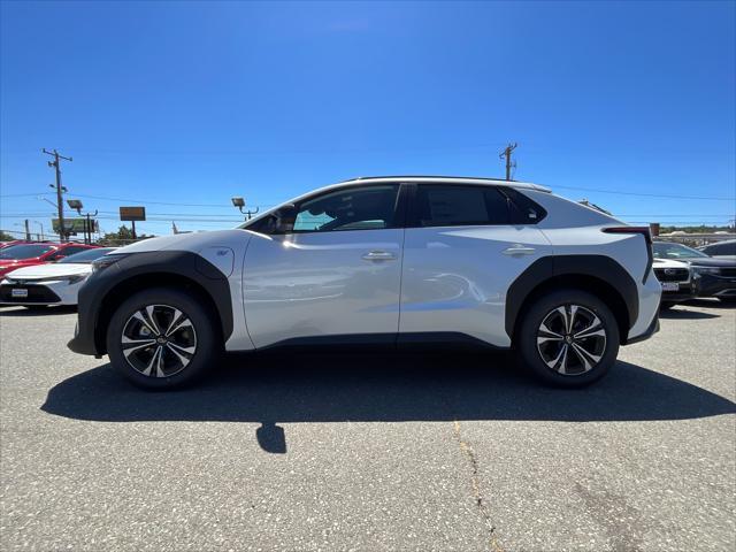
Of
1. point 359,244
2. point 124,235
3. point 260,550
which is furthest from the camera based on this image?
point 124,235

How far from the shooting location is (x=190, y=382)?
3258 mm

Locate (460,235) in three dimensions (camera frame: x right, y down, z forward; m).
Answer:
(0.75, -0.33, 3.25)

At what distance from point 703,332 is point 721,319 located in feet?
5.88

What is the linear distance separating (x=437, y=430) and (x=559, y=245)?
181cm

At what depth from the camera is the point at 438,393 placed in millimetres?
3215

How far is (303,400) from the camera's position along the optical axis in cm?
308

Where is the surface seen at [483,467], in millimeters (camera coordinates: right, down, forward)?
(629, 1042, 2180)

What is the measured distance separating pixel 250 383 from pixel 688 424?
327cm

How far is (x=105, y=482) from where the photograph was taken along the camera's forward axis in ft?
6.74

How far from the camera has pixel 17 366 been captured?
4.00m

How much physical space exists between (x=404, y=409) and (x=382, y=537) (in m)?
1.27

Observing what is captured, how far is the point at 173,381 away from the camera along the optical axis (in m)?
3.23

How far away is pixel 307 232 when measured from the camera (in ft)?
10.8

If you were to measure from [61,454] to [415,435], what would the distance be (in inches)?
82.4

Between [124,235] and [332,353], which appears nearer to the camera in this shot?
[332,353]

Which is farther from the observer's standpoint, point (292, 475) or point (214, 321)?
point (214, 321)

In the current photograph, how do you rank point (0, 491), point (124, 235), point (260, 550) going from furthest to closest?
1. point (124, 235)
2. point (0, 491)
3. point (260, 550)

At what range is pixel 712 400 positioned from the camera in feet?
10.2

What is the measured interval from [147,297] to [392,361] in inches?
90.3

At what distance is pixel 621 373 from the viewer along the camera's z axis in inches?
148

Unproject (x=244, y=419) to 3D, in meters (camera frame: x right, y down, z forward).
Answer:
(-0.86, 0.99, 2.77)

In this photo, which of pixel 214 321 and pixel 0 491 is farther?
pixel 214 321
